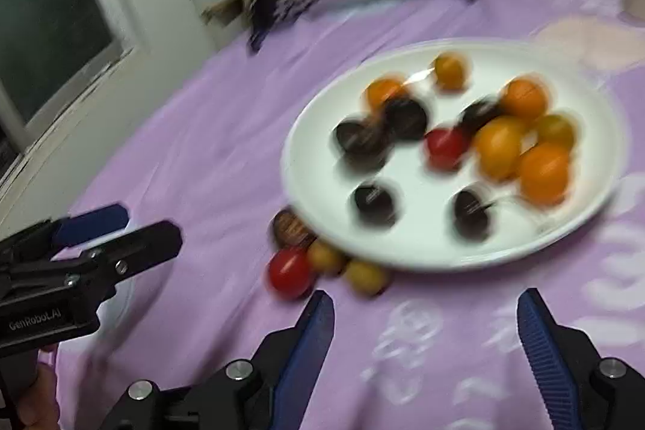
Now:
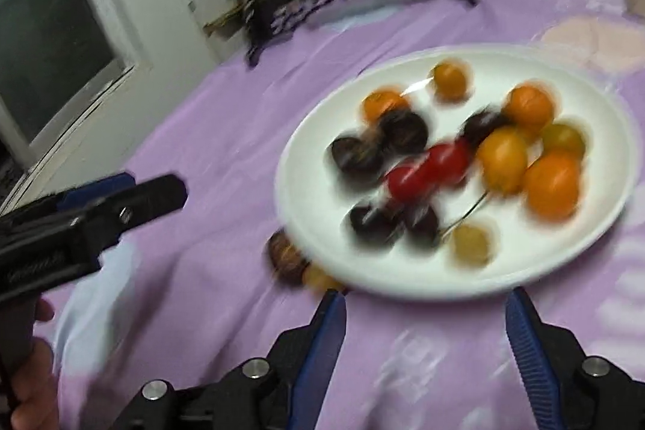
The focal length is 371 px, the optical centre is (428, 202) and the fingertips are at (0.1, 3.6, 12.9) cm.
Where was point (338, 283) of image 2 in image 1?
[342, 255]
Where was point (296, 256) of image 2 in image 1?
[302, 231]
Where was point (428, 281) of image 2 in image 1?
[426, 255]
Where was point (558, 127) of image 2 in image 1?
[551, 118]
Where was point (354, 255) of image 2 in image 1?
[357, 231]
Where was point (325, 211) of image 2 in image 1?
[329, 190]
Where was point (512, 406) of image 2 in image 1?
[505, 375]
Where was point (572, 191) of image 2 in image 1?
[562, 178]
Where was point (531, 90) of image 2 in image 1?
[527, 83]
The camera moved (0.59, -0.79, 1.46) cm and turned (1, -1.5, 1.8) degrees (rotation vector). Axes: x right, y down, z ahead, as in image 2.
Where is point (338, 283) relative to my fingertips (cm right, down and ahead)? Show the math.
Same point in image 1: (342, 255)
Lens distortion: small
With the camera's turn undone = (342, 255) rotated by (-1, 1.5, -1.8) degrees = (354, 264)
Parallax in y = 264 - 283 = -19 px
Pixels from centre = 264 - 202 = 62 px
Depth = (focal length * move down - pixels from centre * move ahead) / parallax = (371 * (-0.79) - 62 * 1.46) / (-19) = (-293.09 - 90.52) / (-19) = -383.61 / (-19) = 20.2 cm
Right of the camera ~ -5.1 cm
Down from the camera ~ 4.6 cm
From the fingertips = (right, down, depth) - fingertips = (-5.1, 4.6, 20.2) - (0.1, 3.6, 12.9) = (-5.2, 1.0, 7.3) cm
Between the fingers? no
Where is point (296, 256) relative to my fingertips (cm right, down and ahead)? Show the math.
Same point in image 1: (302, 231)
Lens distortion: too large to triangulate
Depth ~ 22.1 cm
Right of the camera ~ -8.3 cm
Down from the camera ~ 3.4 cm
From the fingertips = (right, down, depth) - fingertips = (-8.3, 3.4, 22.1) - (0.1, 3.6, 12.9) = (-8.4, -0.2, 9.2) cm
Between the fingers? no
